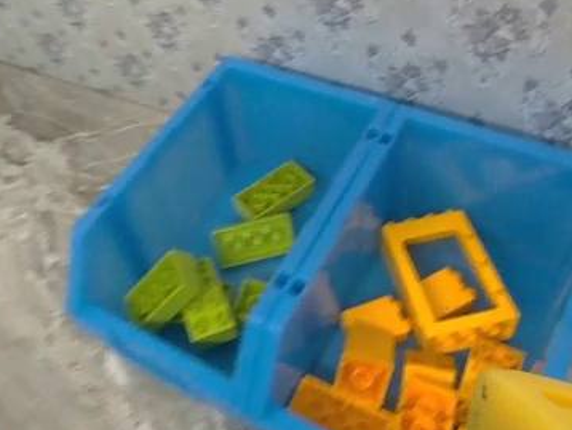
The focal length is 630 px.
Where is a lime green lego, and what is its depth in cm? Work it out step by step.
Position in the image: (282, 191)
Edge pixels: (243, 215), (308, 173)
Apparent size = √((308 - 243)² + (215 - 173)²) = 77 px
True size ≈ 6.9 cm
Depth = focal length × true size / apparent size = 630 × 6.9 / 77 = 56.5 cm
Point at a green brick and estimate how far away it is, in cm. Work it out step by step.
Position in the image: (264, 238)
Edge pixels: (216, 250), (292, 231)
Apparent size = √((292 - 216)² + (250 - 231)²) = 78 px
True size ≈ 6.4 cm
Depth = focal length × true size / apparent size = 630 × 6.4 / 78 = 51.7 cm
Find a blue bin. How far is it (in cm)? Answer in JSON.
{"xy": [387, 160], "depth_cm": 44.2}
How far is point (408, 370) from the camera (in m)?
0.406
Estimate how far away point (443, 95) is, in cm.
48.3
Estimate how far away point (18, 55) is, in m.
0.766
